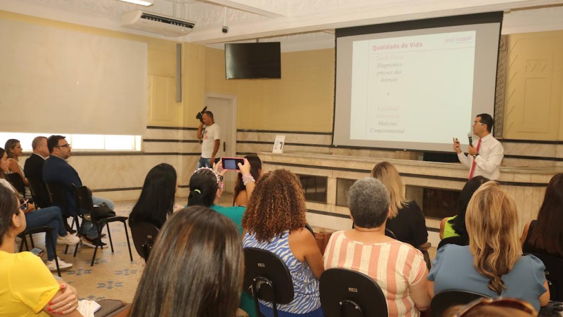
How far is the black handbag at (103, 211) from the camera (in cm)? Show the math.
Endpoints: (91, 213), (115, 213)
Real size ≈ 25.2 cm
Apparent size = 115 − 91 = 24 px
Focal length ≈ 510 px
Distance from the camera = focal length × real size ÷ apparent size = 510 × 25.2 ÷ 24 = 535.5 cm
